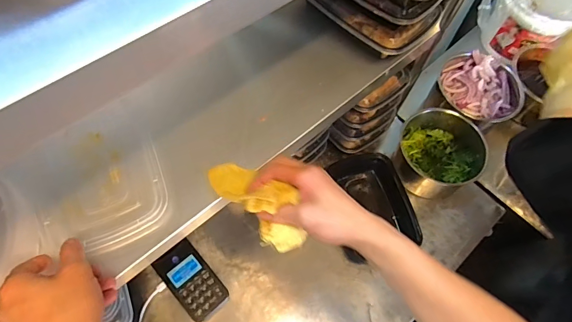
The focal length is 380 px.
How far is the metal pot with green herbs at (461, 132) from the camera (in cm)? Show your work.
Edge pixels: (395, 156), (488, 156)
Real span ≈ 18.7 cm
Span in pixels = 488 - 395 = 93 px
Distance = focal length * real span / span in pixels = 380 * 18.7 / 93 = 76.4 cm
